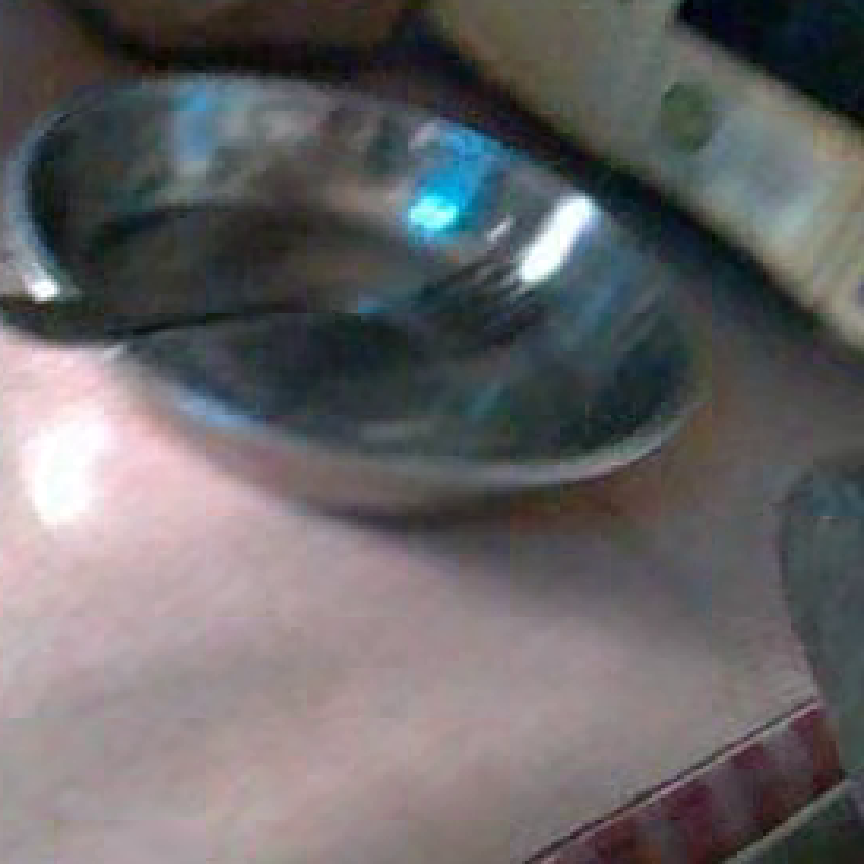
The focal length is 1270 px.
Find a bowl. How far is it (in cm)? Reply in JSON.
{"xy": [175, 188], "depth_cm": 31.3}
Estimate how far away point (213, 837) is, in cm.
19.7
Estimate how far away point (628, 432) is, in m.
0.268
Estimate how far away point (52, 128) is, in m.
0.288
